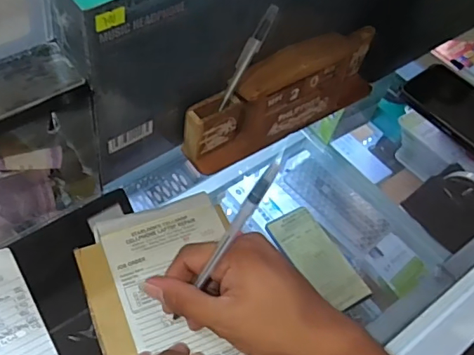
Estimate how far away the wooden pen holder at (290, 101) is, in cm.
48.5
